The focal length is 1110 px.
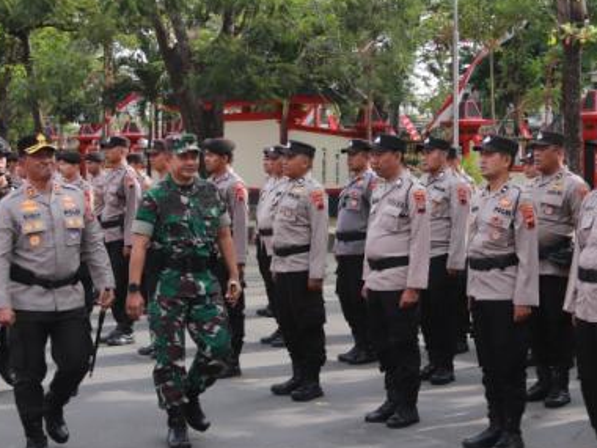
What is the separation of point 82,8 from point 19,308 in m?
16.0

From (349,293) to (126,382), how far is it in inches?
87.2

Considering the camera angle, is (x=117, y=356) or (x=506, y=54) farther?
(x=506, y=54)

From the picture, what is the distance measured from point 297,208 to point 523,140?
16.2 metres

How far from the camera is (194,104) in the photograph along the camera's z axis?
72.5ft

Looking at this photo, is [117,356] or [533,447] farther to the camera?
[117,356]

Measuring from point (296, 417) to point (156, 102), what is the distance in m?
21.1

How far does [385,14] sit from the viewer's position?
22.0m

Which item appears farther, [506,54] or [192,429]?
[506,54]

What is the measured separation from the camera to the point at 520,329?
21.7 ft

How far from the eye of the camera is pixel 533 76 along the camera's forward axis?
3865 centimetres

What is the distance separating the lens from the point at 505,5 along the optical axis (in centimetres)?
2969

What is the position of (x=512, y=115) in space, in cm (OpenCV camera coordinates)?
(772, -390, 4024)

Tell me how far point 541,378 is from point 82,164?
21.3ft

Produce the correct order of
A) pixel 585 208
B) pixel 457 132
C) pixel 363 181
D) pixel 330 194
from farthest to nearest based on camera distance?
1. pixel 330 194
2. pixel 457 132
3. pixel 363 181
4. pixel 585 208

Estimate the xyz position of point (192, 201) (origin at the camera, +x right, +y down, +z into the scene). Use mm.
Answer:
(-645, -134, 6754)

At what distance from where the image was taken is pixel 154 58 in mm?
26608

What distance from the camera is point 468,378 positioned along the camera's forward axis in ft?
29.8

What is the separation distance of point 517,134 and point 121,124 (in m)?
13.8

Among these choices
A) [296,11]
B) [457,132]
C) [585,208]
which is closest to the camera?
[585,208]

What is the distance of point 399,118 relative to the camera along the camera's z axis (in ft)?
129

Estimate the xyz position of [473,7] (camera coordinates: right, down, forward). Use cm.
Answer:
(470, -581, 2995)

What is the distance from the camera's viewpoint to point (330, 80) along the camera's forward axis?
22.8 metres
